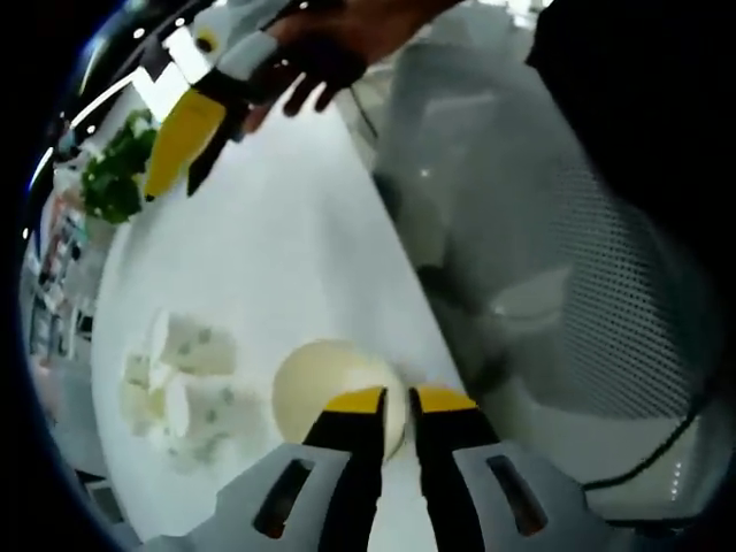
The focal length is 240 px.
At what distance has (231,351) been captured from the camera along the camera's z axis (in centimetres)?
20.7

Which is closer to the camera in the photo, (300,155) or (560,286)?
(560,286)

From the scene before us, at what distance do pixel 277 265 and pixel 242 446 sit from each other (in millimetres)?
198

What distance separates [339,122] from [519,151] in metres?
0.320

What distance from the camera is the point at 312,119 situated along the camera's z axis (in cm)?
35.5

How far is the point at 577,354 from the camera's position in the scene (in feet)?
0.381

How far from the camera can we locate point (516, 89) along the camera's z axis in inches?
4.02

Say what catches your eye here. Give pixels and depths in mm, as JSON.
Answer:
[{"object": "table", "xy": [276, 252], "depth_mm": 245}]

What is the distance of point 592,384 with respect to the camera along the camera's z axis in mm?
104

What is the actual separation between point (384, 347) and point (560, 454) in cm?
17.0

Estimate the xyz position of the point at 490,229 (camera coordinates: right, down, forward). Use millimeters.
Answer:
(68, -38, 160)

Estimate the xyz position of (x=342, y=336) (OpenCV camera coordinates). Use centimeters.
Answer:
(-4.3, 4.5, 19.8)

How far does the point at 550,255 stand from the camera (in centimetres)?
12.7

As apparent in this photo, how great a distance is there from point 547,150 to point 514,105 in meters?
0.037

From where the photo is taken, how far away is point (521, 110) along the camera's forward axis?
10.7 centimetres

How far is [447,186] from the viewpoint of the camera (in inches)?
7.07

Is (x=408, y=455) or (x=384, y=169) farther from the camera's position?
(x=384, y=169)

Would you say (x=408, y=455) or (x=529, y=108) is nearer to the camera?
(x=529, y=108)
